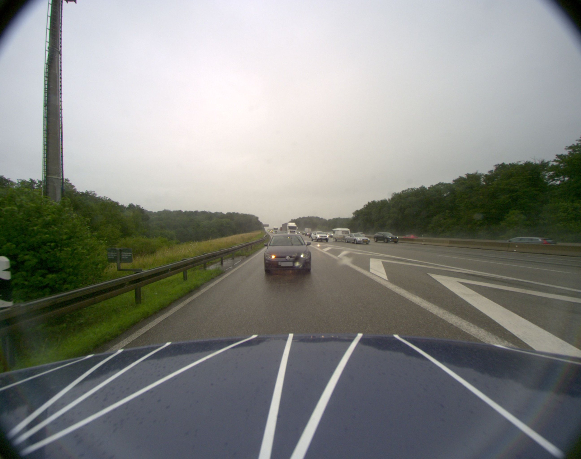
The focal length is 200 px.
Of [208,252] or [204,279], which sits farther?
[208,252]

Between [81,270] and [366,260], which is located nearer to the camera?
[81,270]

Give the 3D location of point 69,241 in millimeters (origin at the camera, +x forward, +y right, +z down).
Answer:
(3703, -4033, 170)

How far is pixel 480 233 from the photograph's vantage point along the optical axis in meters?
58.1

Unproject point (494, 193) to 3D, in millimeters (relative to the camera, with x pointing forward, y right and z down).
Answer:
(69288, 68994, -13136)

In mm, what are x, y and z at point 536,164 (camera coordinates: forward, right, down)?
(53585, 64330, -17707)

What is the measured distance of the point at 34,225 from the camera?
329 centimetres

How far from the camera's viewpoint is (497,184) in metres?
56.2

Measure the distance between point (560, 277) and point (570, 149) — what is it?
64.0 m

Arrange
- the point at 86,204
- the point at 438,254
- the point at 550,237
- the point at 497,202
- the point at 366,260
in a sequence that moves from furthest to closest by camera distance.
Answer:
the point at 497,202 > the point at 550,237 > the point at 86,204 > the point at 438,254 > the point at 366,260

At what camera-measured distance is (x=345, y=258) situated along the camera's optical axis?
11736mm

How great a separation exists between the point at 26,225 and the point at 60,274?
879 millimetres

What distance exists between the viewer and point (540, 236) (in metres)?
50.8

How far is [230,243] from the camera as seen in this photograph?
22.9 m

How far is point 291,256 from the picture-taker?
6991 mm

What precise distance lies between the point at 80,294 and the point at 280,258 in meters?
4.74

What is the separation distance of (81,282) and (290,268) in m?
4.91

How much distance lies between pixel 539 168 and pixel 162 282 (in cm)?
8841

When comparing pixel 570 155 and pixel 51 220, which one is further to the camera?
pixel 570 155

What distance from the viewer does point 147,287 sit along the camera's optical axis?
14.1 feet

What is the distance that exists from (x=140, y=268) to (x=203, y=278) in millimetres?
4163

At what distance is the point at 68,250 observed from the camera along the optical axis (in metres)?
3.76

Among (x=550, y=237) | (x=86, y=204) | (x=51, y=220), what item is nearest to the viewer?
(x=51, y=220)
